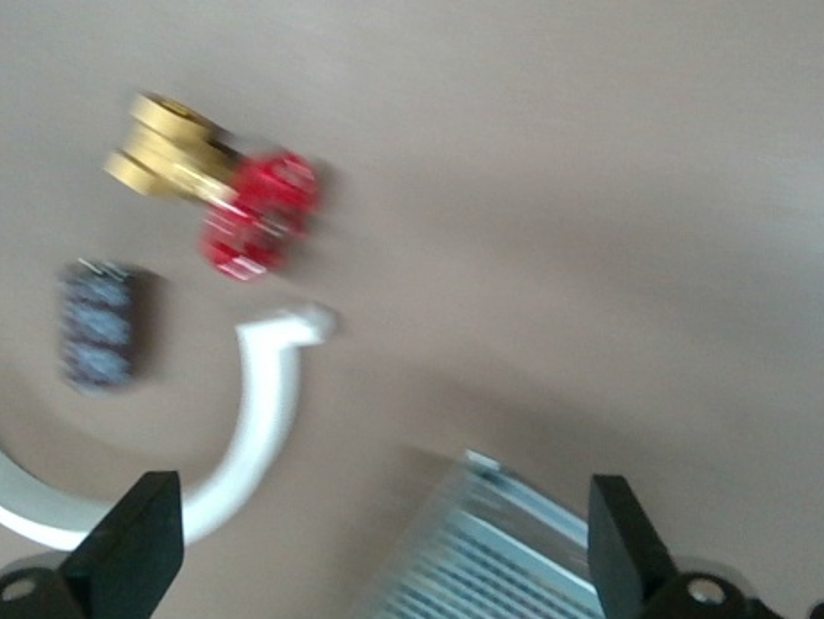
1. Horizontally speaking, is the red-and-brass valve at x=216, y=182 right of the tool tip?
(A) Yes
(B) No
B
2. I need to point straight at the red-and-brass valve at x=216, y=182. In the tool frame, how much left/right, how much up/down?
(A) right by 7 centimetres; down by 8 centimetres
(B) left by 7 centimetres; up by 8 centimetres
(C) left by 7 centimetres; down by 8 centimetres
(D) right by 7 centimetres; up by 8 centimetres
B
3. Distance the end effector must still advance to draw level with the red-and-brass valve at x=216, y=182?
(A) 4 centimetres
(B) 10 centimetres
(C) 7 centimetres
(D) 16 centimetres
B
